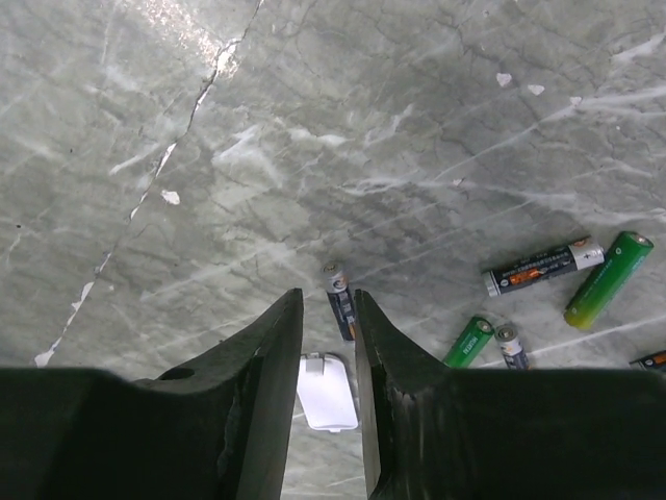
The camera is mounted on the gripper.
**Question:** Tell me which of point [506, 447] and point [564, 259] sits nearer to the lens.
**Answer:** point [506, 447]

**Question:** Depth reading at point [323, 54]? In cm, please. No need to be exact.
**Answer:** 12

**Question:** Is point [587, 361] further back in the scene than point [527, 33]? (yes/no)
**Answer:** Yes

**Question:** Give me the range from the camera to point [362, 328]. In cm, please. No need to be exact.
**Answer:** 11

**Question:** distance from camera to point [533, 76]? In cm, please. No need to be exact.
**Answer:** 12

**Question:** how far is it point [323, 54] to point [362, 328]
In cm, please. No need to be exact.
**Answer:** 8

